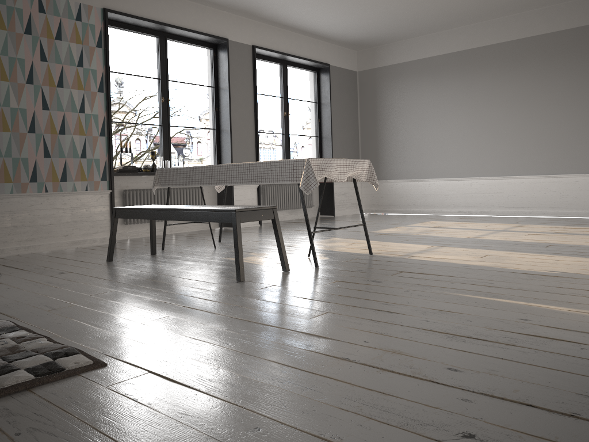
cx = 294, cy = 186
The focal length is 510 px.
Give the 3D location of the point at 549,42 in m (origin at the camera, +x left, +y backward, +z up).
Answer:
(-3.64, -7.26, 2.04)

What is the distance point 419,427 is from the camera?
1.26 meters

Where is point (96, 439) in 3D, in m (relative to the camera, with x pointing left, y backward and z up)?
(0.49, -1.25, -0.62)

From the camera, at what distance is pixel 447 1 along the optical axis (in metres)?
6.91

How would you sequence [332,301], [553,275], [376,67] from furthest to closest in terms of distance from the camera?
[376,67]
[553,275]
[332,301]

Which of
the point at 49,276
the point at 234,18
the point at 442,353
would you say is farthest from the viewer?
the point at 234,18

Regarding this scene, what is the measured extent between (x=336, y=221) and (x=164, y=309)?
5.23m

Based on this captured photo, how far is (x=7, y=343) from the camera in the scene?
198 centimetres

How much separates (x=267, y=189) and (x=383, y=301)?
17.6 ft

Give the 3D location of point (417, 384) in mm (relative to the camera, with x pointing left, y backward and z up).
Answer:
(-371, -1532, -596)

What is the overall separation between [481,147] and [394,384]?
7.03m

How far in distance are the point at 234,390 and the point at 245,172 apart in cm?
261

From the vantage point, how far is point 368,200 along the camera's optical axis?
9335mm

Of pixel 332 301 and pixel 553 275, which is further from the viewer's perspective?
pixel 553 275

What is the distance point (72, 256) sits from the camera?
4.70 metres

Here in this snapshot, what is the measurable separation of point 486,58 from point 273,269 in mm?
5827

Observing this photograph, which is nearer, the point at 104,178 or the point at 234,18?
the point at 104,178

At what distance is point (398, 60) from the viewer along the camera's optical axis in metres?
8.86

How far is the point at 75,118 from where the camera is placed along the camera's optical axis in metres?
5.42

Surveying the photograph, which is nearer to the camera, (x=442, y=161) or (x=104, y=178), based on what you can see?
(x=104, y=178)

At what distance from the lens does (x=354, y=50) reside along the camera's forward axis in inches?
368

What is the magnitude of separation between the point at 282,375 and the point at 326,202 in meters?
7.23

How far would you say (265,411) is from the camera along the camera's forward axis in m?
1.38
